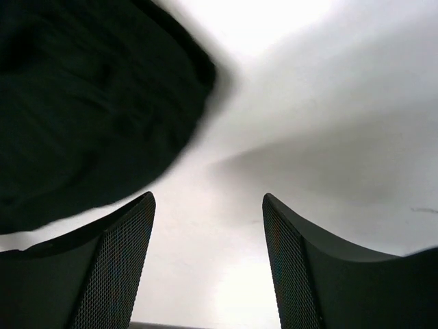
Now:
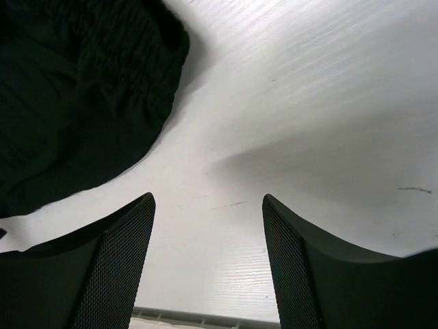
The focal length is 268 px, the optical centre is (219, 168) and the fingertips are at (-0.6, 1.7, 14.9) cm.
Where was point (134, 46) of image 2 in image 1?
[164, 76]
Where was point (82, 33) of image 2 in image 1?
[113, 64]
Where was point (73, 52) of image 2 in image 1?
[102, 81]
